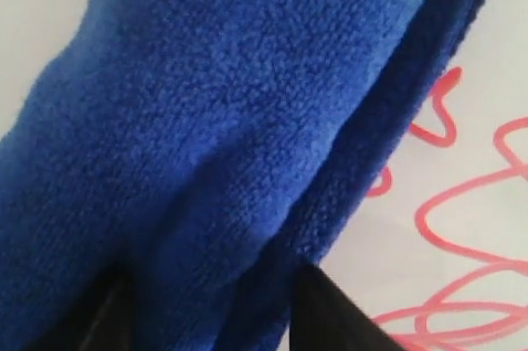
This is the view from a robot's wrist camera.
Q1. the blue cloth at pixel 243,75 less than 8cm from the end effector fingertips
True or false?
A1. True

